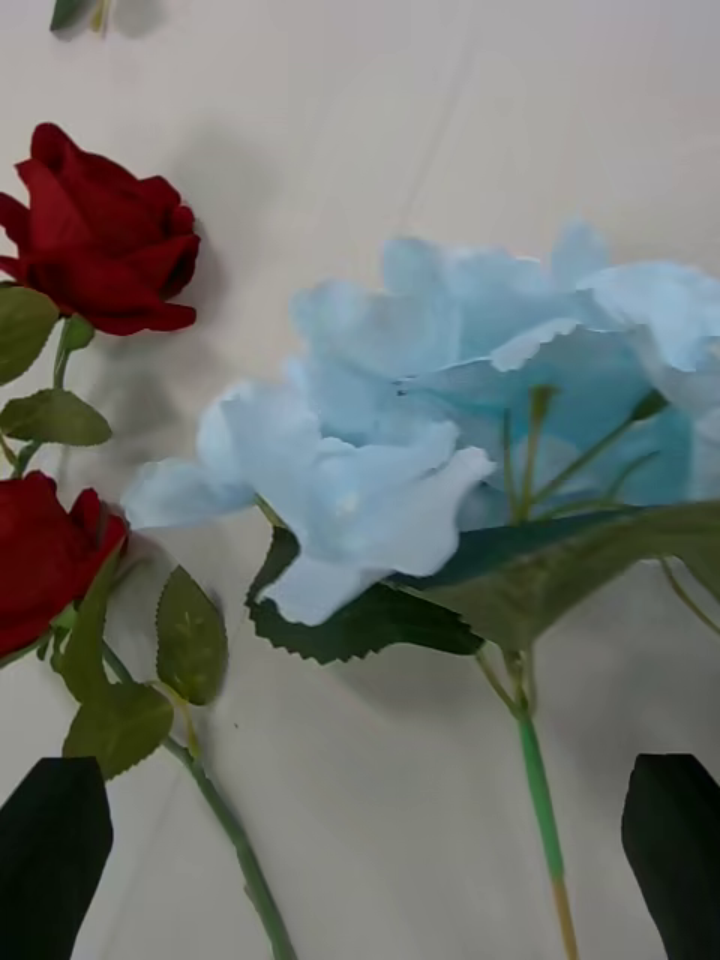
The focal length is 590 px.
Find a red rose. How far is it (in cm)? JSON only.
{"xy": [105, 245], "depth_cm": 23.3}
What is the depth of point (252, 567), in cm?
24.0
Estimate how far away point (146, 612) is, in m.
0.267
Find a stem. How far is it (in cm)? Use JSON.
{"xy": [255, 885], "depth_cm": 22.3}
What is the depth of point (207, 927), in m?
0.234
